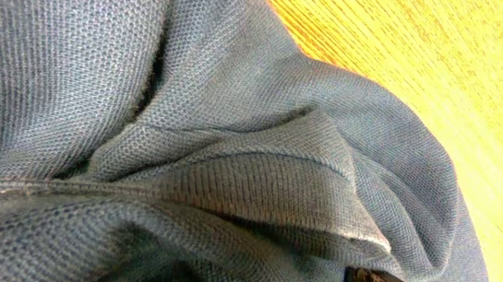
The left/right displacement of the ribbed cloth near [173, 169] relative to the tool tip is 1.1 cm left.
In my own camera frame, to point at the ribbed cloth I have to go up.
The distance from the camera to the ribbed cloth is 7.8 cm.
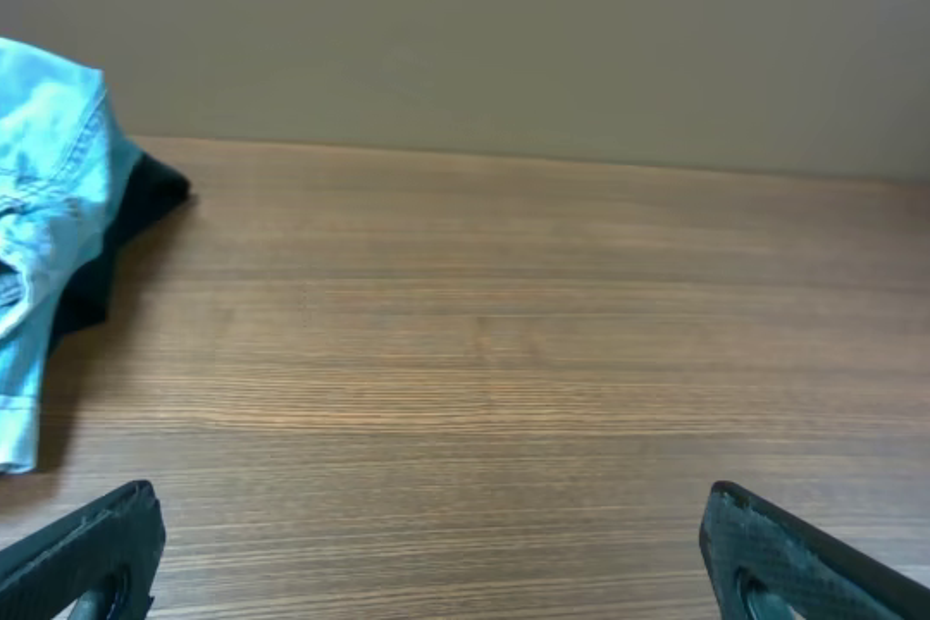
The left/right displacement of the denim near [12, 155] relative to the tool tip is 25.5 cm left.
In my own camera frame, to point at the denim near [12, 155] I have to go up.
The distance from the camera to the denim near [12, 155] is 33.2 cm.
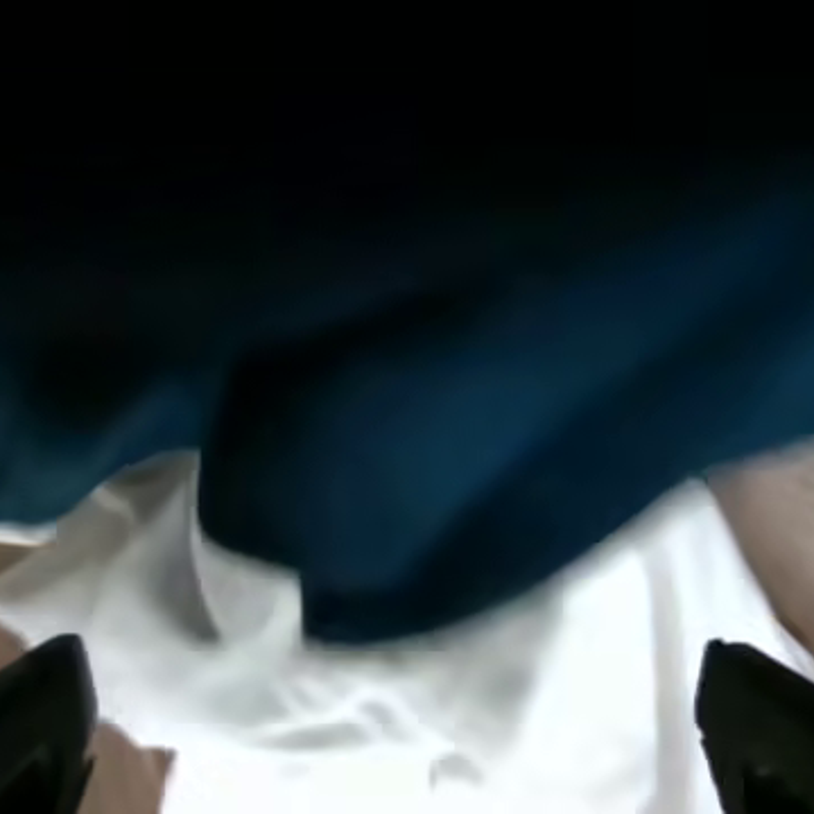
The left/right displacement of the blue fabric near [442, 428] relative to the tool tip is 0.4 cm right.
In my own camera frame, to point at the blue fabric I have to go up.
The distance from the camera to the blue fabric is 8.8 cm.
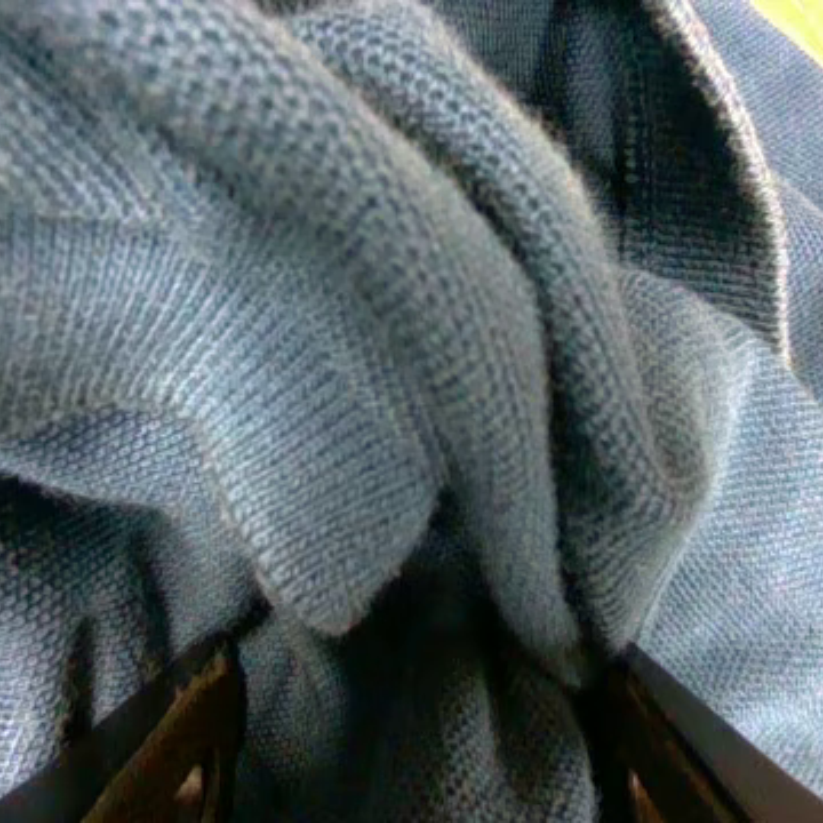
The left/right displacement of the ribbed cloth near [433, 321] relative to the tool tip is 0.2 cm right.
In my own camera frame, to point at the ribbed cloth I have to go up.
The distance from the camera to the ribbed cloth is 6.9 cm.
